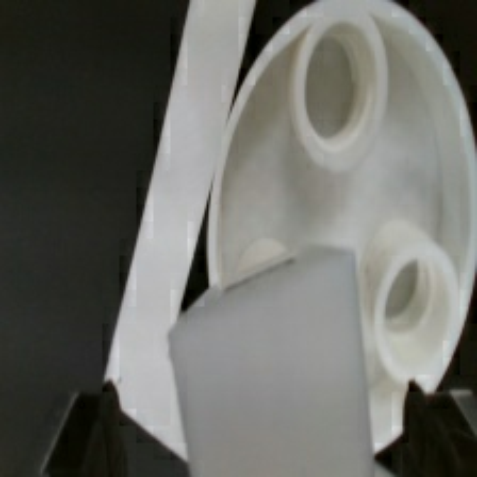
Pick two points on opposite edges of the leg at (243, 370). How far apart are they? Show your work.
Actual size ≈ 3.6 cm
Edges: (175, 377), (362, 360)
Size in pixels = √((362 - 175)² + (377 - 360)²) = 188 px
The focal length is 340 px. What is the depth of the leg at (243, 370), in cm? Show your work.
Distance from the camera = focal length · actual size / size in pixels = 340 · 3.6 / 188 = 6.5 cm
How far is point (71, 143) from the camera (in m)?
0.150
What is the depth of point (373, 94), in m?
0.124
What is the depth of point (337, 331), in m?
0.063
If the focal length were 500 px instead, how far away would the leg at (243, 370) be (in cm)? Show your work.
Distance from the camera = focal length · actual size / size in pixels = 500 · 3.6 / 188 = 9.6 cm
